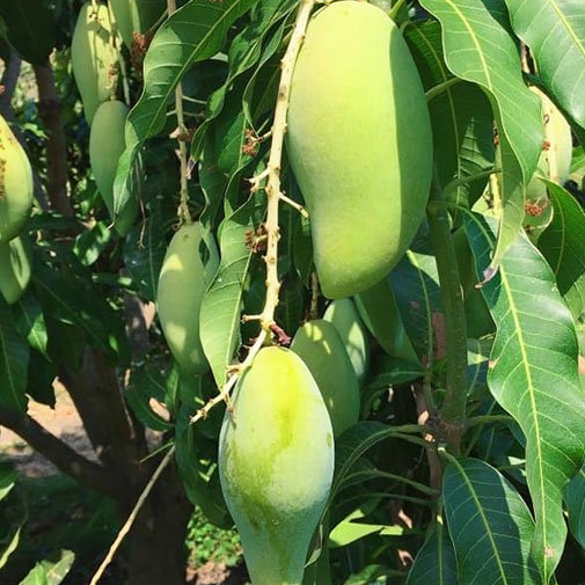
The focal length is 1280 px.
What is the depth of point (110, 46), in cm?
91.8
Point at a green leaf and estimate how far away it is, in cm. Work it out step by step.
Location: (535, 379)
Edges: (518, 236), (546, 584)
Size in the image = √((546 - 518)² + (584 - 236)²) = 349 px
Actual size ≈ 18.7 cm
Distance = focal length · actual size / size in the image = 1280 · 18.7 / 349 = 68.6 cm
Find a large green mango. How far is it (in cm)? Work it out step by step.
Location: (359, 145)
Edges: (355, 1), (364, 289)
Size in the image = √((364 - 355)² + (289 - 1)²) = 288 px
Actual size ≈ 14.8 cm
Distance = focal length · actual size / size in the image = 1280 · 14.8 / 288 = 65.8 cm
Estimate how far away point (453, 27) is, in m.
0.667
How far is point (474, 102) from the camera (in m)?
0.761
